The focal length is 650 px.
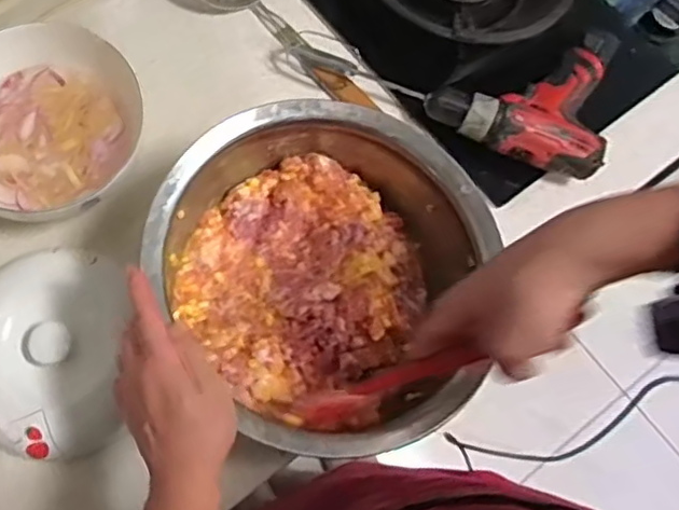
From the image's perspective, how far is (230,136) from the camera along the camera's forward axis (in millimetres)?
541

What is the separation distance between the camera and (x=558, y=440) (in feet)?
4.164

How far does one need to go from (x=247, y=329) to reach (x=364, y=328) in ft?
0.324

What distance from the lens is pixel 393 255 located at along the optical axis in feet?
1.980

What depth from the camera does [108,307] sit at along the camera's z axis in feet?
1.973

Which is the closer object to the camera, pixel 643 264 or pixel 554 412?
pixel 643 264

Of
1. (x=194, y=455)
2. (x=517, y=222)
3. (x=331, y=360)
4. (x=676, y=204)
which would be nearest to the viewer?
(x=676, y=204)

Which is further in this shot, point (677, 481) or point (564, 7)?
point (677, 481)

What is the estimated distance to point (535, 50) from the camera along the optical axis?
77.4cm

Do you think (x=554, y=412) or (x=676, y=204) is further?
(x=554, y=412)

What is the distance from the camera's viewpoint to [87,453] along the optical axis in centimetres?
57.7

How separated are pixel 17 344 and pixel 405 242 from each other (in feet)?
1.227

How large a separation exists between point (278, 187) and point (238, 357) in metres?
0.177

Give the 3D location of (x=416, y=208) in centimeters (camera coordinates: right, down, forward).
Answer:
(6.8, -4.5, 63.0)

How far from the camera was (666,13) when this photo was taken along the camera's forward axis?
2.698ft

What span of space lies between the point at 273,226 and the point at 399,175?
12.7 cm

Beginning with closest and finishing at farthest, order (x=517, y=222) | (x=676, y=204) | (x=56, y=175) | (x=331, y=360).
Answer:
1. (x=676, y=204)
2. (x=331, y=360)
3. (x=56, y=175)
4. (x=517, y=222)

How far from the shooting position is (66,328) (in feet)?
1.910

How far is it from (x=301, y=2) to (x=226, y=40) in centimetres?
10.3

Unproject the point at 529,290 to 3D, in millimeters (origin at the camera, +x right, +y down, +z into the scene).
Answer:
(102, 18, 396)

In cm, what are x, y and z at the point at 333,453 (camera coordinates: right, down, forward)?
(-0.8, 14.0, 48.8)

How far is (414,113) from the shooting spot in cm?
75.0

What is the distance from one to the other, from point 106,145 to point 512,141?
0.421 m
